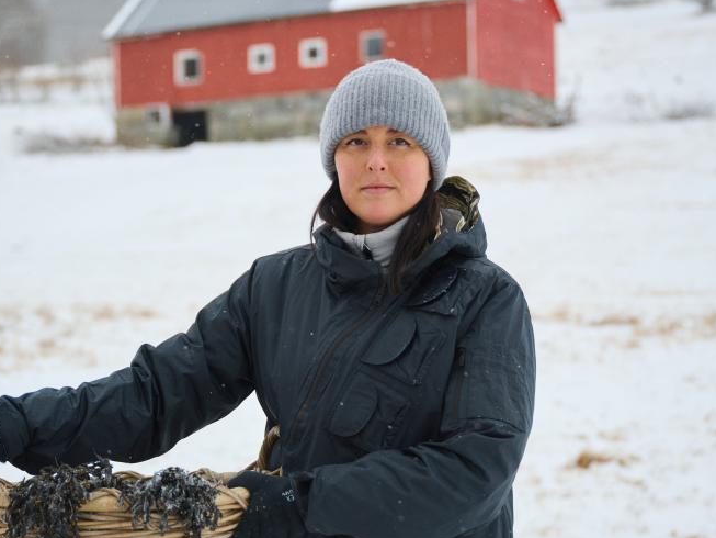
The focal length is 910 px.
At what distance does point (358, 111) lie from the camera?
2358 mm

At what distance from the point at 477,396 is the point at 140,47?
109 feet

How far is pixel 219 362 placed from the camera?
2442 mm

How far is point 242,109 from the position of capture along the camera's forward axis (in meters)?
32.0

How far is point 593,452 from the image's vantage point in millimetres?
7109

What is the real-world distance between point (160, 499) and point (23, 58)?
69596mm

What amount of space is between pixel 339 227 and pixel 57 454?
924mm

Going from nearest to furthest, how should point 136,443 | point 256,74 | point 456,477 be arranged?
point 456,477
point 136,443
point 256,74

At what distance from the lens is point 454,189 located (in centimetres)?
252

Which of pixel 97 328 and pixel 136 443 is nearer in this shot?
pixel 136 443

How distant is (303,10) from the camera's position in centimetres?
3081

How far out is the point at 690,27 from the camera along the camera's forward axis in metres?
44.1

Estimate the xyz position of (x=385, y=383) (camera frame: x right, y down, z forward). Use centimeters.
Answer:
(6, 26, 209)

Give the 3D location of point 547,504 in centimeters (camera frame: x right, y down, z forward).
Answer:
(127, 158, 618)

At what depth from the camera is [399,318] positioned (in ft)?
7.04

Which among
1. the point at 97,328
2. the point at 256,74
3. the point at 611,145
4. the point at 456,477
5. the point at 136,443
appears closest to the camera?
the point at 456,477

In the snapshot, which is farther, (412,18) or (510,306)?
(412,18)

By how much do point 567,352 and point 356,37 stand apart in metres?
22.0

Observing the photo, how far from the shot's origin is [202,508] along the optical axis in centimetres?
197

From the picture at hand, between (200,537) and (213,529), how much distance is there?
34 mm

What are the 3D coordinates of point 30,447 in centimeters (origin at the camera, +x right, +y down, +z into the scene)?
(-82, 45, 223)

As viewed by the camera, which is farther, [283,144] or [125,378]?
[283,144]

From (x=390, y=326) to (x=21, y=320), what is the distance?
11.5 meters
